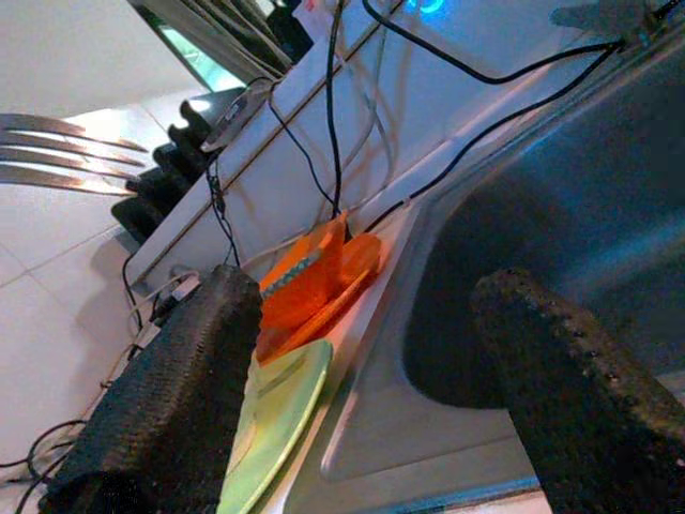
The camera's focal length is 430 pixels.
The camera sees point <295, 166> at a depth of 607 mm.
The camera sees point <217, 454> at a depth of 73 mm.
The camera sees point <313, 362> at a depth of 294 mm.
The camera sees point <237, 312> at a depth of 84 mm.
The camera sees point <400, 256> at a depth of 420 mm.
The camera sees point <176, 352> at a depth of 68 mm.
